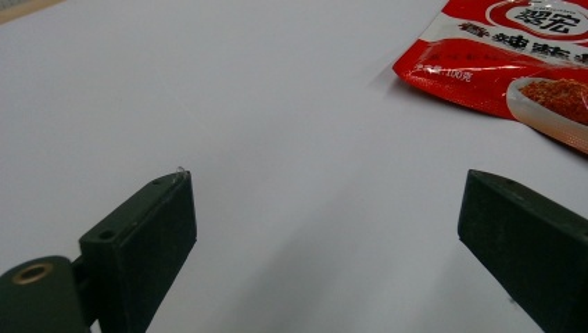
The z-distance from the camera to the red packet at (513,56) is 20.4 cm.
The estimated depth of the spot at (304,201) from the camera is 16.8 cm.
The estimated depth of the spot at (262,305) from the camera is 13.7 cm.
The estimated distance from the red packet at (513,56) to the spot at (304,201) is 17.7 cm.
